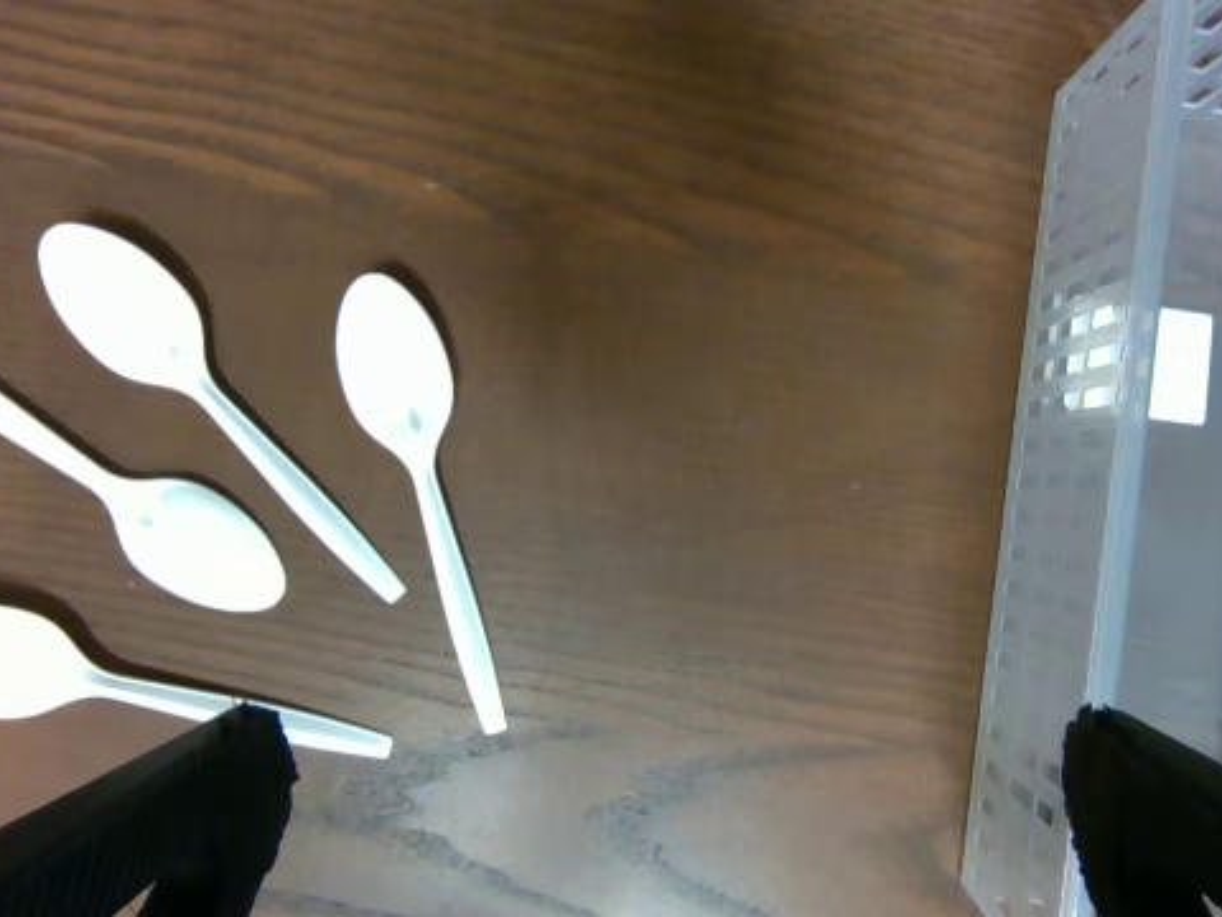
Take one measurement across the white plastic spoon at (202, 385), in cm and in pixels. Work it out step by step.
Actual size ≈ 17.2 cm
Edge pixels: (48, 231), (403, 586)
Apparent size = √((403 − 48)² + (586 − 231)²) = 502 px
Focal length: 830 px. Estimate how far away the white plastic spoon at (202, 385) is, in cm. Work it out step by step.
Depth = focal length × actual size ÷ apparent size = 830 × 17.2 ÷ 502 = 28.4 cm
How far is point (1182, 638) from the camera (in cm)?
32.8
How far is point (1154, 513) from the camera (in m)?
0.328
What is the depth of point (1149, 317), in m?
0.239
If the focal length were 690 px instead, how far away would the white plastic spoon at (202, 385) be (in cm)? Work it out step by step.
Depth = focal length × actual size ÷ apparent size = 690 × 17.2 ÷ 502 = 23.6 cm
